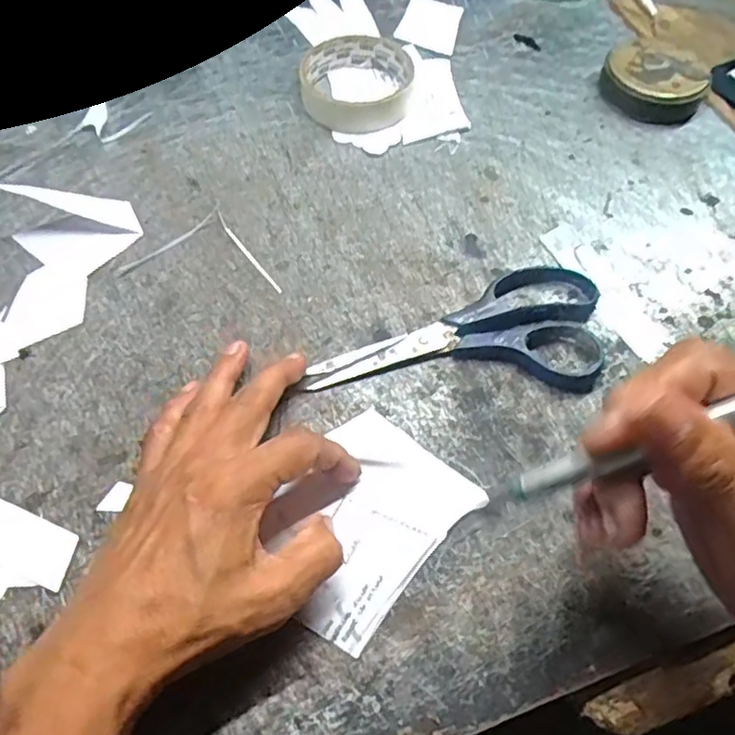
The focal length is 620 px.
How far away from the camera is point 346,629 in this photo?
0.897ft

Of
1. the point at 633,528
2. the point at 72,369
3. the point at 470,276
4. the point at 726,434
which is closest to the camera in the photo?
the point at 726,434

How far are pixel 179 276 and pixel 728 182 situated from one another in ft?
1.232

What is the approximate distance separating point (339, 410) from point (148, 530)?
12.0 cm

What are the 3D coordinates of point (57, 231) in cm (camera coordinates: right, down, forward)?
(-19.3, -8.5, 38.6)

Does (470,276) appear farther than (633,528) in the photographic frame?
Yes

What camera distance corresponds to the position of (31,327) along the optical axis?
34.9 cm

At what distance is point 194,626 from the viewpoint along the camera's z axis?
0.226 metres

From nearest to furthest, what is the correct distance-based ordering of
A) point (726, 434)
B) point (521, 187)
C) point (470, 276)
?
1. point (726, 434)
2. point (470, 276)
3. point (521, 187)

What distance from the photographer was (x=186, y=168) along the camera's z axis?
420 millimetres

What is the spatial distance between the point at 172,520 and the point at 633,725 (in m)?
0.211

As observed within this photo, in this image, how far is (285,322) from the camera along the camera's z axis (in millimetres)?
358

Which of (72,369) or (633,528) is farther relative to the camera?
(72,369)

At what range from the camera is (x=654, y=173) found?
43.5cm

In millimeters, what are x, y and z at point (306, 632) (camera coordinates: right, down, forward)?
(-27, 116, 272)

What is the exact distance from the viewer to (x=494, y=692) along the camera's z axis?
260 millimetres

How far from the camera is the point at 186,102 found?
17.83 inches

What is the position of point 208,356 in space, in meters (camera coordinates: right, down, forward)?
(-0.088, -0.006, 0.345)

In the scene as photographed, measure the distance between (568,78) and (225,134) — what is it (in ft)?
0.897

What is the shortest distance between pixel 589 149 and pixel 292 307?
25.2 centimetres

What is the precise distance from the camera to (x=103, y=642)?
0.712ft

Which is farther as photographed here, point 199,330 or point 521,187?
point 521,187

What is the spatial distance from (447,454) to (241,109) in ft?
0.980
